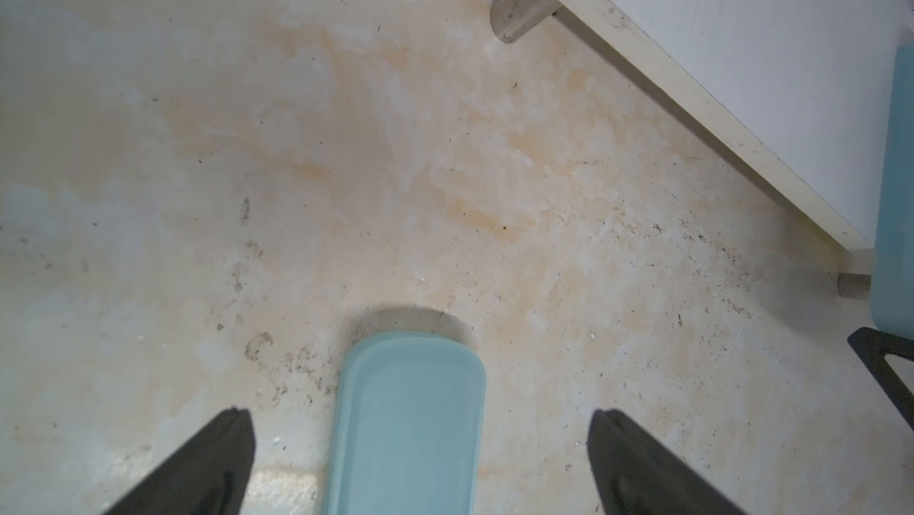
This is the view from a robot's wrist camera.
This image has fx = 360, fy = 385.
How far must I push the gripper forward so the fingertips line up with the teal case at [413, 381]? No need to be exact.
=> 0.06 meters or so.
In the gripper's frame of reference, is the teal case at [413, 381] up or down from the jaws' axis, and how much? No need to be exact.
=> Shift 0.05 meters down.
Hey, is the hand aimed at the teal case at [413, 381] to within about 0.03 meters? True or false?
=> False.
